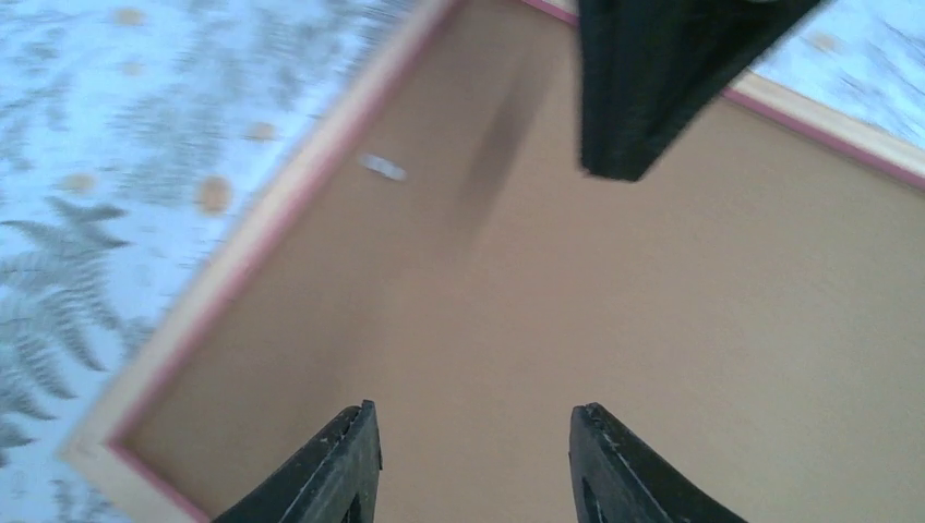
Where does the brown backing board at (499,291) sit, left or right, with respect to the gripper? right
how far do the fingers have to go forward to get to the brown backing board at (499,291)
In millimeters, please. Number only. 137
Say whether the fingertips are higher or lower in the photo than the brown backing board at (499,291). lower
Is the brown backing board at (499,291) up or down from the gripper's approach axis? down
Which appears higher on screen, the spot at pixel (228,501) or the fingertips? the fingertips
